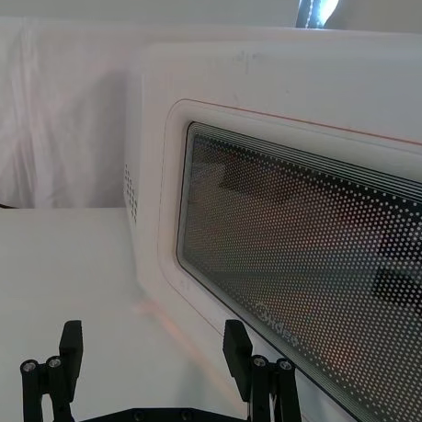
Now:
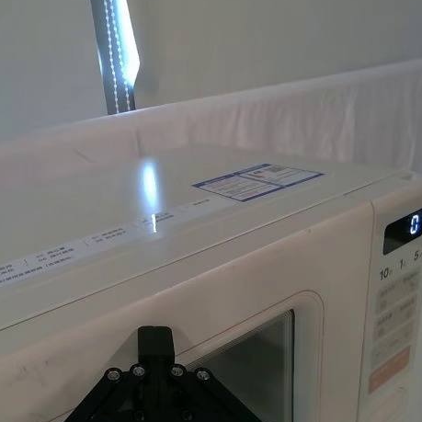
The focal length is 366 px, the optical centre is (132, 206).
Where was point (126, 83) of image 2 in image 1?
[320, 17]
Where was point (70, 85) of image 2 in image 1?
[270, 10]
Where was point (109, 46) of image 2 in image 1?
out of view
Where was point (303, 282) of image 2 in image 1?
out of view
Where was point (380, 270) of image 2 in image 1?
out of view
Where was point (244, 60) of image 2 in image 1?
out of view
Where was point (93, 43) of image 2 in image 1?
out of view
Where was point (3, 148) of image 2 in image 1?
[224, 30]
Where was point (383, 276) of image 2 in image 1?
out of view
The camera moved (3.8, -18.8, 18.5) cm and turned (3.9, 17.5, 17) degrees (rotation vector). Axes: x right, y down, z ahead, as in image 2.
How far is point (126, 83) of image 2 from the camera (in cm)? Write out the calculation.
In image 1: (320, 17)
Lens distortion: small
With the camera's turn undone = (320, 17) rotated by (-3.9, -17.5, -17) degrees = (141, 35)
Shift in y = 35 - 83 = -48 px
Pixels from centre = 35 - 206 = -171 px
Depth = (focal length × move down - pixels from centre × move ahead) / shift = (366 × (-18.8) - (-171) × 18.5) / (-48) = (-6880.8 - (-3163.5)) / (-48) = -3717.3 / (-48) = 77.4 cm
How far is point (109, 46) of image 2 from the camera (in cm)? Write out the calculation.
In image 1: out of view, so can't triangulate
Depth by eye ≈ 73.1 cm
